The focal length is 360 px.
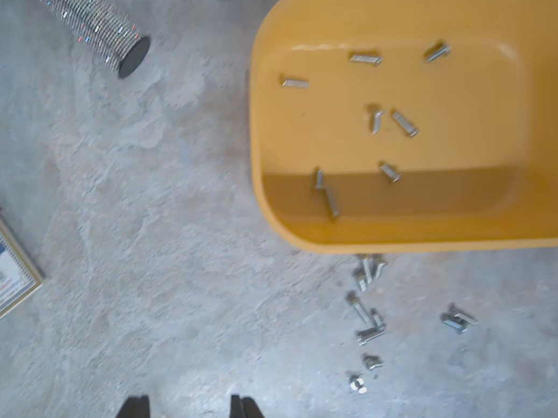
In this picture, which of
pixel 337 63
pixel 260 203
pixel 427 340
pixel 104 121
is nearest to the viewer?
pixel 260 203

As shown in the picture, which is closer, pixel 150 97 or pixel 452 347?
pixel 150 97

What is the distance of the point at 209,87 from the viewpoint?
284mm

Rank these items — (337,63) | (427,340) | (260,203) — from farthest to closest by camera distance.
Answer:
(427,340), (337,63), (260,203)

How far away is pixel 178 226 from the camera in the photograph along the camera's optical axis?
0.285 meters

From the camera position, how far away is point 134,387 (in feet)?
0.932

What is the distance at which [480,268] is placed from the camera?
13.48 inches

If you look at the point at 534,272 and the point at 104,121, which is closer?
the point at 104,121

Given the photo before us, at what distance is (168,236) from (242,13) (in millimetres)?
178

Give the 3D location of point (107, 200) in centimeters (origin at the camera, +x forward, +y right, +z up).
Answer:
(27.0, -14.0, 0.6)

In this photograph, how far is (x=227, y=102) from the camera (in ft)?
0.944

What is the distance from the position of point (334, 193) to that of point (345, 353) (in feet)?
0.410

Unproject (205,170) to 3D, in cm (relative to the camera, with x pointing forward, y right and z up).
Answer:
(28.7, -6.2, 2.9)

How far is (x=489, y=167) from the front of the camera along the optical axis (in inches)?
13.14

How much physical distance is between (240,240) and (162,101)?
0.123 meters

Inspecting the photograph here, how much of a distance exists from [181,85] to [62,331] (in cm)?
21.2

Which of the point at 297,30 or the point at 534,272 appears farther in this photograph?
the point at 534,272

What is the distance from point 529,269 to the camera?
13.86 inches

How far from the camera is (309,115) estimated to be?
0.300 m

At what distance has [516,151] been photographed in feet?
1.109

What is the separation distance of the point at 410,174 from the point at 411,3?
0.386 feet

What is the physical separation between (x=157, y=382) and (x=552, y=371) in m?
0.328

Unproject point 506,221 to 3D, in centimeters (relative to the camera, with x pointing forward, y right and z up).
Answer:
(32.4, 16.5, -0.8)
